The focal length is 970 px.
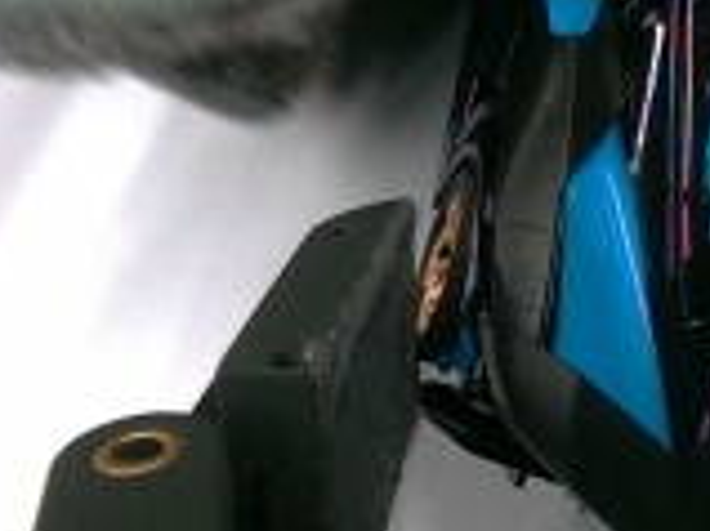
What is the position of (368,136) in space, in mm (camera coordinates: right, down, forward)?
(3, -22, 166)

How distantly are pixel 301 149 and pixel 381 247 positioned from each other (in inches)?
3.22

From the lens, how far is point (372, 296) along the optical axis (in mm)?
83

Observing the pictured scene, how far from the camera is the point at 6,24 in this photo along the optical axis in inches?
4.34

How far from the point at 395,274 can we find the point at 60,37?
4.7 cm

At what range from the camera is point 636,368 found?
0.085 metres

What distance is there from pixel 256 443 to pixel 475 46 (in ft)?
0.170

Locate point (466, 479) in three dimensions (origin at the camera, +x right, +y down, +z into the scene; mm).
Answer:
(16, 30, 138)

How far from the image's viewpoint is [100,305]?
168 mm

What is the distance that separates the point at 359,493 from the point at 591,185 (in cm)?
3.5

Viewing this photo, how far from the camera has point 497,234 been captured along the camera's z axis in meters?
0.092

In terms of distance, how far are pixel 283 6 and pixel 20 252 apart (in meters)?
0.089

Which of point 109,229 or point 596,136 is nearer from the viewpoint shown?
point 596,136

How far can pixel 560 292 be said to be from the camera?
0.289 feet

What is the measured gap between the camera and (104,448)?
0.070 metres

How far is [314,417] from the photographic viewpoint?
7.1 cm

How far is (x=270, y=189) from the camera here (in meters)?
0.168

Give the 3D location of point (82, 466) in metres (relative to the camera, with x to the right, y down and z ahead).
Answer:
(-0.017, 0.013, 0.068)
